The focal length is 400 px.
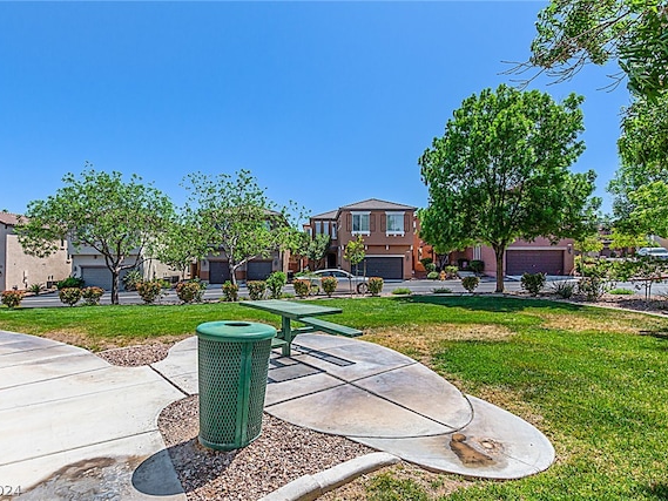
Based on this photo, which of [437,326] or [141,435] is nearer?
[141,435]

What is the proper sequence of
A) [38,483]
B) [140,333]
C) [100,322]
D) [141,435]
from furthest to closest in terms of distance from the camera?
1. [100,322]
2. [140,333]
3. [141,435]
4. [38,483]

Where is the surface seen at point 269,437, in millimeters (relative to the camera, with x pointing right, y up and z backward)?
(-604, -1743, -3758)

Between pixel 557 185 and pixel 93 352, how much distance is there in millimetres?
17707

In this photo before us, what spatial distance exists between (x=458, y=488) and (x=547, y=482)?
2.48 ft

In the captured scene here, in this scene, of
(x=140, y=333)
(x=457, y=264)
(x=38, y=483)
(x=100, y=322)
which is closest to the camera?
(x=38, y=483)

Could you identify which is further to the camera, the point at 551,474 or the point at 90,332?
the point at 90,332

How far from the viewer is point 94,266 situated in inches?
1300

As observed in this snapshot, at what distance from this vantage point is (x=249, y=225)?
20787mm

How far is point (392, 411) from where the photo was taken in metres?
4.57

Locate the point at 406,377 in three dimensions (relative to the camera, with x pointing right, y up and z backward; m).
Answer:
(1.05, -1.83, -5.87)

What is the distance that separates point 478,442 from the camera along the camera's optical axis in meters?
3.90

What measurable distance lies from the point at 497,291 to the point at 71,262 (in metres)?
35.1

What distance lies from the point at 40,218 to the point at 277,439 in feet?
60.9

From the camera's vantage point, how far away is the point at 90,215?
17241 millimetres

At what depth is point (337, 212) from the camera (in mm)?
40270

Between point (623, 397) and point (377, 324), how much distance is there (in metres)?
5.71

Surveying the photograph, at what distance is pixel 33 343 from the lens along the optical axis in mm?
7662

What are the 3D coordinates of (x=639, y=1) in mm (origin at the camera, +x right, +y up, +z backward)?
(2040, 1665, -2753)

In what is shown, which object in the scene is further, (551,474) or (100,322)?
(100,322)

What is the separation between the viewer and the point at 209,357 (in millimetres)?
3290

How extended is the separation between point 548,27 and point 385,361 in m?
4.98

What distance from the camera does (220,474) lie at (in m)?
3.07
